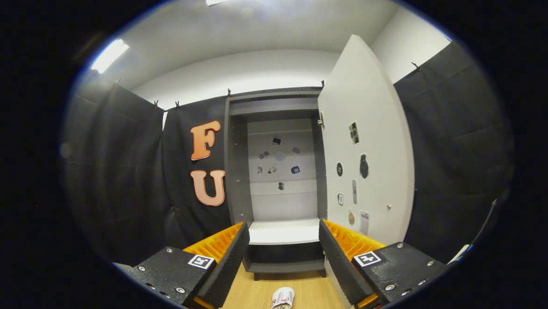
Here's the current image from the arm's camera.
the depth at the point at (174, 80) in centimetres?
Answer: ~154.4 cm
What distance is the tall grey shoe cabinet at (238, 172) from the camera at in centimetres?
Answer: ~61.1 cm
Tell me if the pale shelf at (284, 231) is farther away than the point at (384, 161). (Y/N)
Answer: Y
Distance from camera to the point at (230, 83): does it exceed 70 cm? (Y/N)
Answer: Y
